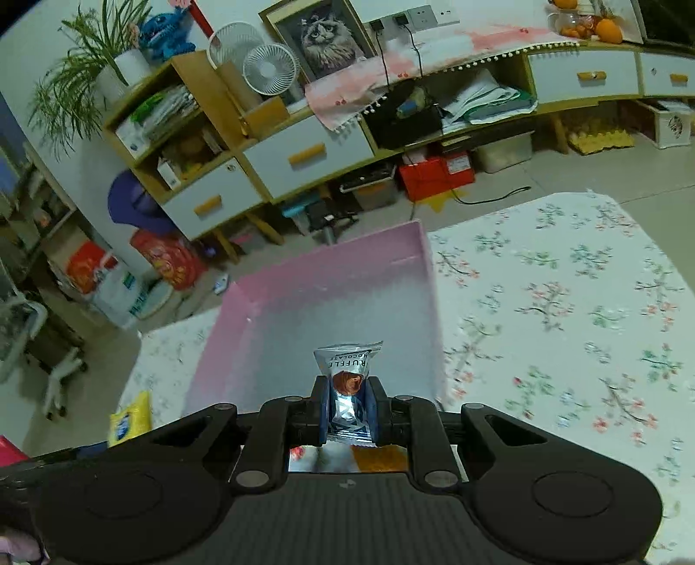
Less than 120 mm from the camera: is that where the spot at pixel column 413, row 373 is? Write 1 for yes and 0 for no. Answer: 0
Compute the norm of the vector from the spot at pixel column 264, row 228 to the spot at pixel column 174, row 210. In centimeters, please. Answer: 34.9 cm
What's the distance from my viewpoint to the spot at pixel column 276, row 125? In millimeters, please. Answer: 827 mm
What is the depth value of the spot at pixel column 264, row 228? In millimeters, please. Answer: 1126 mm
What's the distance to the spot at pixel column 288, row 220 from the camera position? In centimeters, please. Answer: 116.1 cm
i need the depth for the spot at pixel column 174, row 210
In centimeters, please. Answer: 100.4 cm
